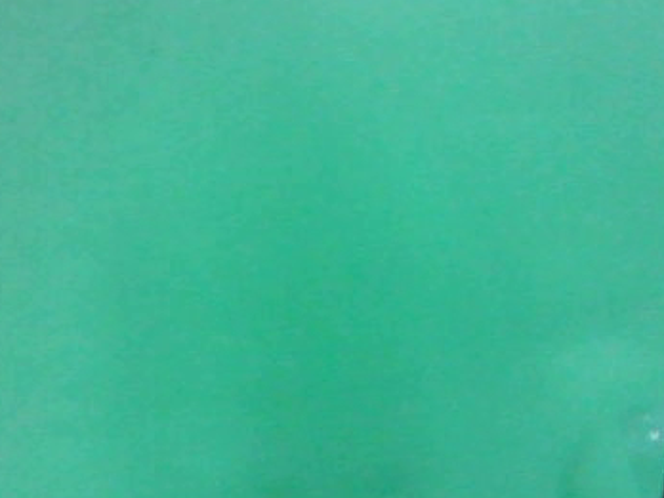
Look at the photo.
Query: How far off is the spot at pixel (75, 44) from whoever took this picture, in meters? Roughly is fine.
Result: I'd estimate 0.44 m.
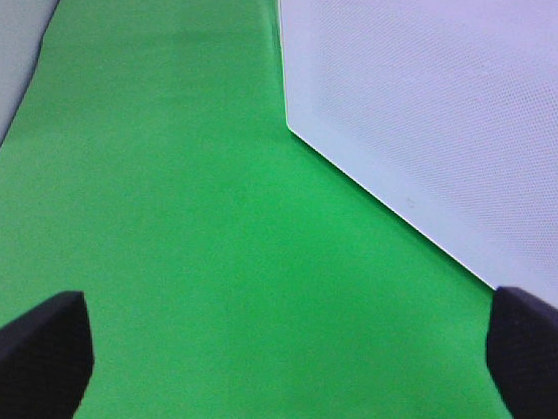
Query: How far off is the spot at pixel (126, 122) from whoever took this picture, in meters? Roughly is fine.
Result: I'd estimate 0.58 m.
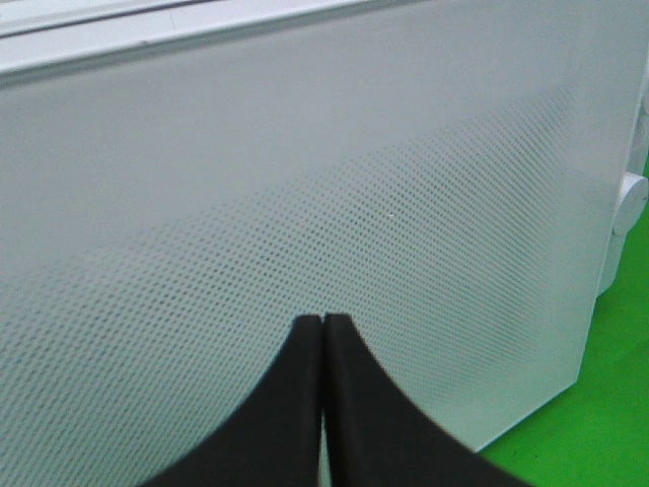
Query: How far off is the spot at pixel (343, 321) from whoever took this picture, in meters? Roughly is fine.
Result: I'd estimate 0.11 m.
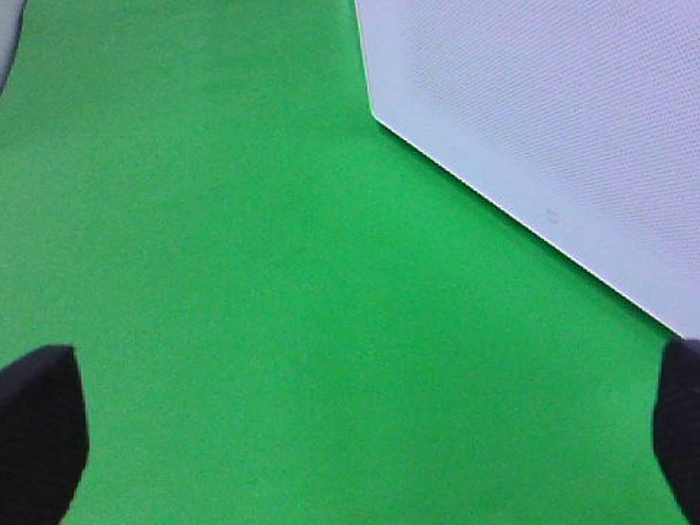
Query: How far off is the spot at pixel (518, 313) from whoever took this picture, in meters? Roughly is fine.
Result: I'd estimate 0.42 m.
